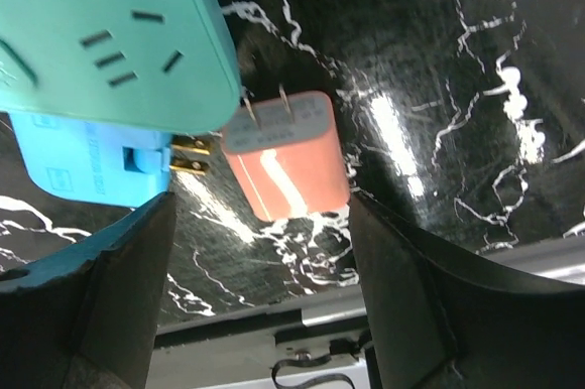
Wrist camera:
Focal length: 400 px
> does the gripper need to shift left to line up with the pale green power strip @ (x=79, y=10)
(yes/no)
yes
> Hey, is the plug @ (x=280, y=147) within 5 centimetres of your fingertips right now? (yes/no)
yes
